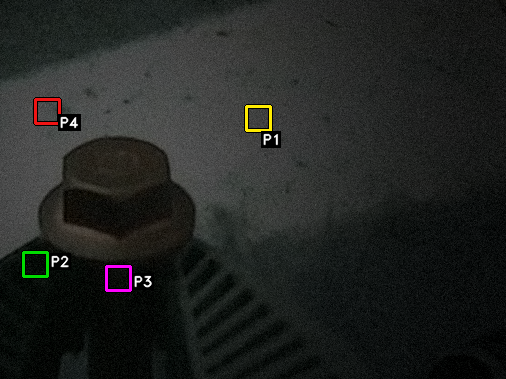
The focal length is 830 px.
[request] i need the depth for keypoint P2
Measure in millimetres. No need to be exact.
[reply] 115 mm
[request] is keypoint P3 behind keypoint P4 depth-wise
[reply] nope
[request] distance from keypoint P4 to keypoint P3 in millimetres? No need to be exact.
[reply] 213 mm
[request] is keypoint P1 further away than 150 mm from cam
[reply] yep
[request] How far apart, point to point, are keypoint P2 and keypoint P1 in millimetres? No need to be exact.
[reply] 206 mm
